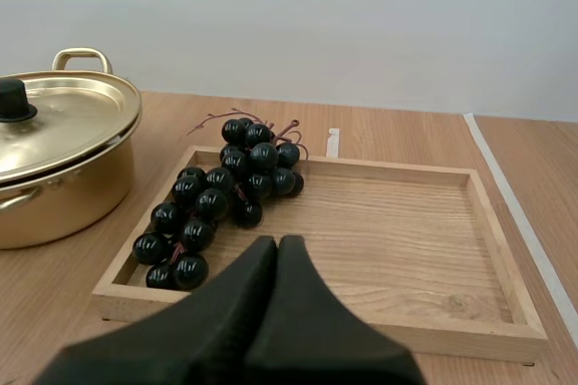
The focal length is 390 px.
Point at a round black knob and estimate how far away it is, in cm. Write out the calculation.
Location: (16, 109)
Edges: (18, 79), (18, 121)
Apparent span = 121 − 79 = 42 px
Actual span ≈ 3.0 cm
Distance = focal length × actual span / apparent span = 390 × 3.0 / 42 = 27.9 cm
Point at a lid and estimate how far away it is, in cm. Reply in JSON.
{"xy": [70, 111], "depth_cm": 29.9}
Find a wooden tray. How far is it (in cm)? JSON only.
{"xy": [406, 242], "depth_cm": 29.0}
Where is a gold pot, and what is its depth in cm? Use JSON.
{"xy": [65, 146], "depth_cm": 26.3}
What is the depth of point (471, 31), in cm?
42.5
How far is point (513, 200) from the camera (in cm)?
34.9
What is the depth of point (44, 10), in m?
0.445
